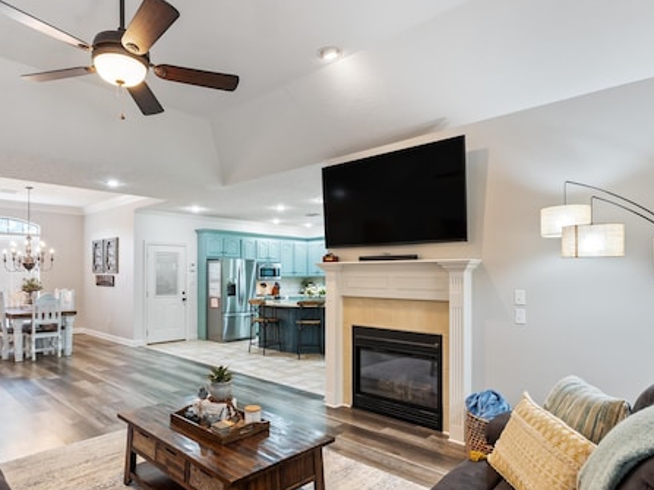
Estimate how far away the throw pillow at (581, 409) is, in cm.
173.1
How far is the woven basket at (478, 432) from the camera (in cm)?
300.9
